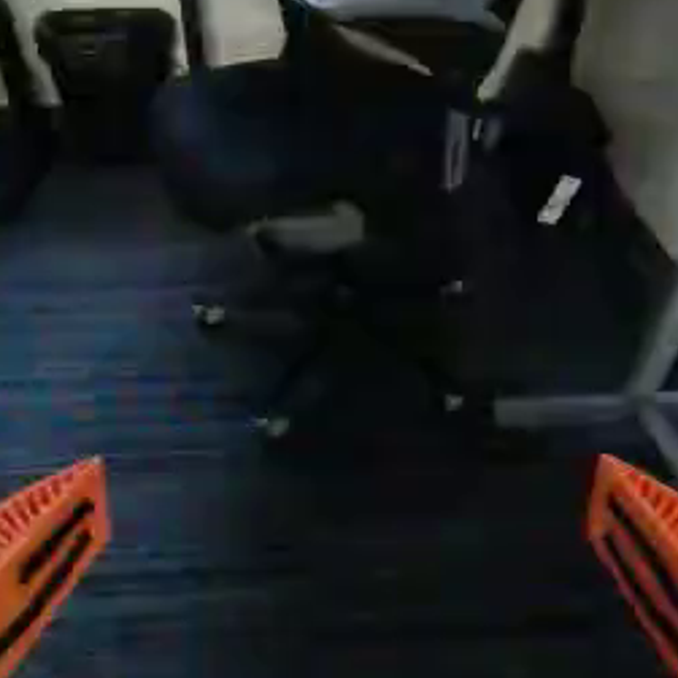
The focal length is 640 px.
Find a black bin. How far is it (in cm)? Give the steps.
Position in the image: (109, 58)
Edges: (105, 9), (105, 160)
Apparent span = 160 - 9 = 151 px
Real span ≈ 43.6 cm
Depth = focal length * real span / apparent span = 640 * 43.6 / 151 = 184.8 cm
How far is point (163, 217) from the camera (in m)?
1.839
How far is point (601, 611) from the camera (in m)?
1.001
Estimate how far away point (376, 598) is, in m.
1.013
